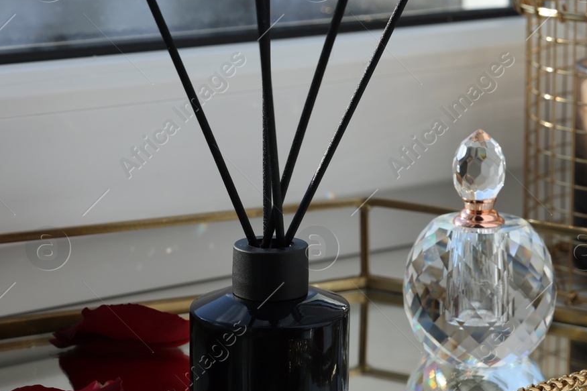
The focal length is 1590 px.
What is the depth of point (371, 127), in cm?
90.9
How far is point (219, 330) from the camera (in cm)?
63.3
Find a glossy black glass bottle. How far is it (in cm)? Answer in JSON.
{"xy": [270, 338], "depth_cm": 63.0}
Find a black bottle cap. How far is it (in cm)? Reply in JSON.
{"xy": [270, 271], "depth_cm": 64.0}
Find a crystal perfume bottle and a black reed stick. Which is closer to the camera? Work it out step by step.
Crystal perfume bottle: pixel (480, 271), depth ≈ 71.4 cm
Black reed stick: pixel (268, 94), depth ≈ 63.5 cm
Comparison: 63.5 < 71.4
Answer: black reed stick
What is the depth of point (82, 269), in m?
0.842
